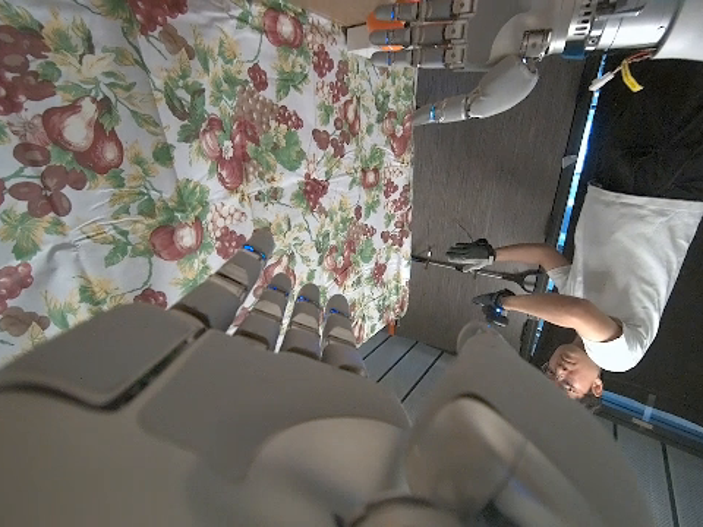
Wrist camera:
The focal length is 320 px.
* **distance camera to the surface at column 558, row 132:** 1679mm.
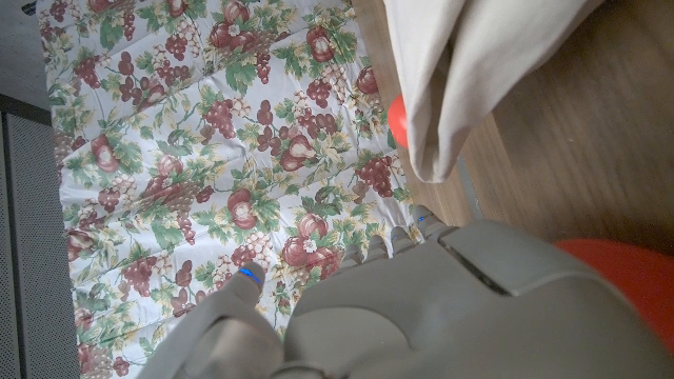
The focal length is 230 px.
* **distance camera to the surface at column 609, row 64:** 91mm.
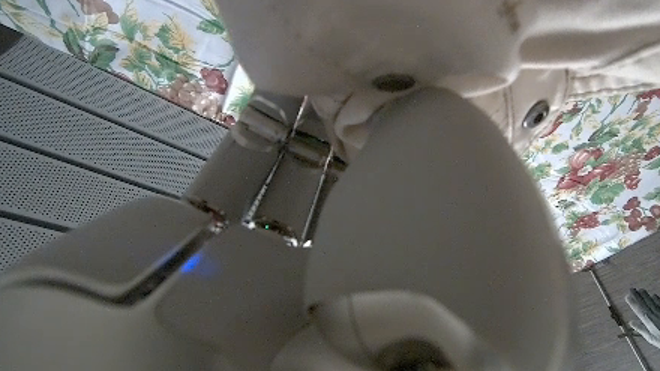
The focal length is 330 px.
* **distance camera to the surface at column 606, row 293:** 1555mm.
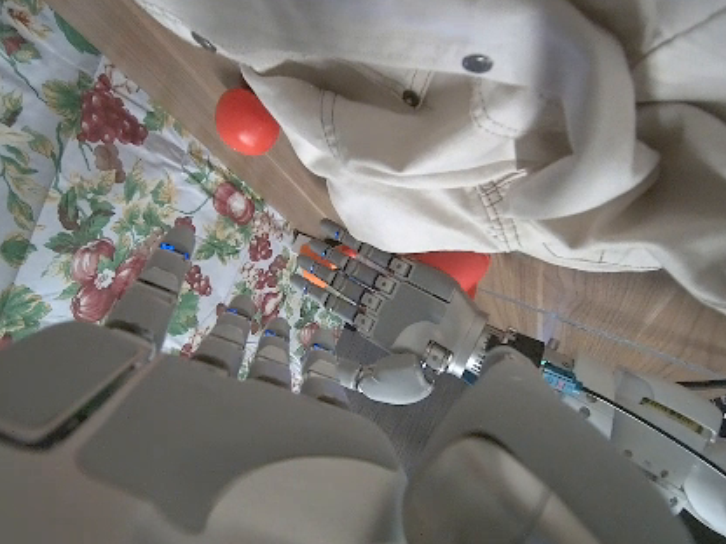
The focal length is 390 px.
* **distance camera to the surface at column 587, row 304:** 476mm.
